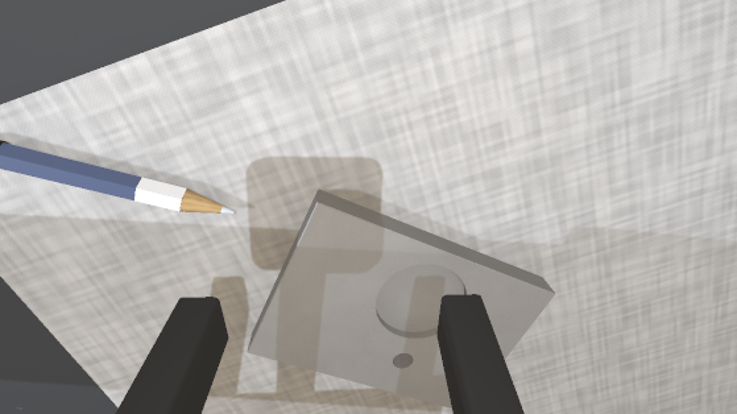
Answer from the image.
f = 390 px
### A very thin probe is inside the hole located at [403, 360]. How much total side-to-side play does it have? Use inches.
0.4

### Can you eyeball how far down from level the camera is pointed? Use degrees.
63

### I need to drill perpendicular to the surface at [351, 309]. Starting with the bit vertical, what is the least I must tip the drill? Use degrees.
0

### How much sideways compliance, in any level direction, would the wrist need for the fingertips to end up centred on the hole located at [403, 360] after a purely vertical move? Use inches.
2.5

